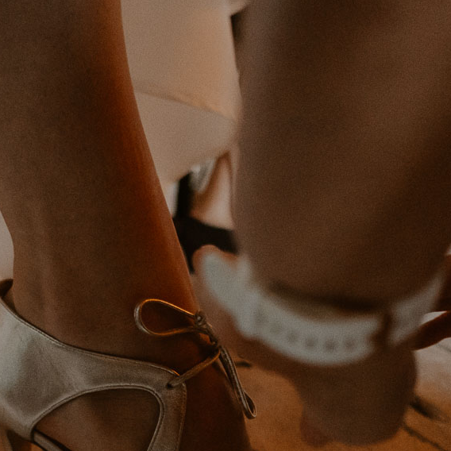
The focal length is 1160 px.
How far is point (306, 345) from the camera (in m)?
0.408
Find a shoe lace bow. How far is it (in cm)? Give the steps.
Pixel: (212, 340)
Edges: (146, 299), (256, 406)
Span in the image = sqrt((256 - 146)^2 + (406 - 299)^2) = 153 px
Actual span: about 7.7 cm
Depth = focal length * actual span / span in the image = 1160 * 7.7 / 153 = 58.4 cm
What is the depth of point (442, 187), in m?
0.386
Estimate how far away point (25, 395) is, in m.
0.627
